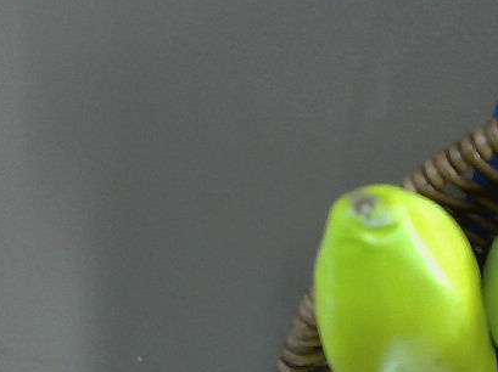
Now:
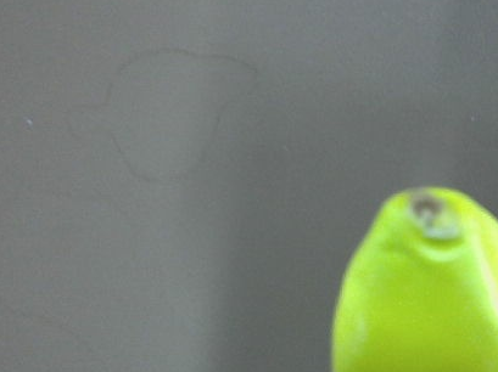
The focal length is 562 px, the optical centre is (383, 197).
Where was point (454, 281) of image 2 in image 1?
moved
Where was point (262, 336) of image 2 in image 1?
[108, 236]
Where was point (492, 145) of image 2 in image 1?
out of view
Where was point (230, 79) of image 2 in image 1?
out of view
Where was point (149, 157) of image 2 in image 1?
out of view
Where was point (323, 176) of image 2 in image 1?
out of view
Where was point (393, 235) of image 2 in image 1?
moved
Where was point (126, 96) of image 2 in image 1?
out of view
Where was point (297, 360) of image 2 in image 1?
[167, 271]
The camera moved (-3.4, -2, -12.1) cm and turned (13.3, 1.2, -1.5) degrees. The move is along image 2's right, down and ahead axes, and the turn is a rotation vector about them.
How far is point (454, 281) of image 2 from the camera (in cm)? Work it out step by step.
Match in image 1: it moved, so can't triangulate
Depth ≈ 13.0 cm
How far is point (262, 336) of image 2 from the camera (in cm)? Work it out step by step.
Match in image 1: (108, 236)
Lens distortion: small
Without the rotation = (108, 236) rotated by (-13.3, -1.2, 1.5) degrees = (78, 365)
Disparity in x = 78 - 262 = -184 px
Pixels from centre = 78 - 383 = -305 px
Depth = (focal length · move right - pixels from centre · move ahead) / disparity = (562 · (-3.4) - (-305) · (-12.1)) / (-184) = (-1910.8 - 3690.5) / (-184) = -5601.3 / (-184) = 30.4 cm
